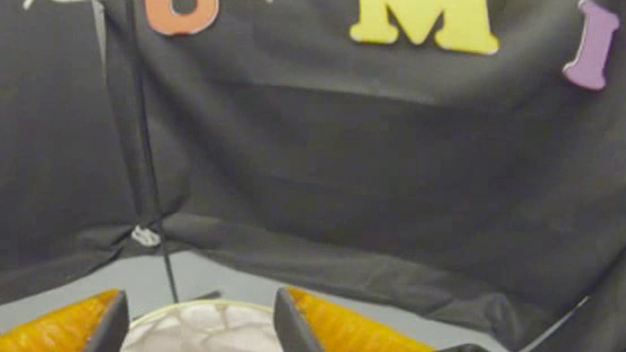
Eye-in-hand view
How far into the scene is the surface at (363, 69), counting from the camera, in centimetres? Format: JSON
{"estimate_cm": 81.8}
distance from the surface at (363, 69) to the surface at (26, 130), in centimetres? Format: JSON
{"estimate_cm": 102.6}
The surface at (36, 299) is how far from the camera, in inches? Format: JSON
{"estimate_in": 37.6}
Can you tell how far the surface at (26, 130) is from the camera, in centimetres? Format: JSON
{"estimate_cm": 78.5}
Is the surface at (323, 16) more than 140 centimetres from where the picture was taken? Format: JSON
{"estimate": false}
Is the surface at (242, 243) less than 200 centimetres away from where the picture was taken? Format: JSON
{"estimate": true}
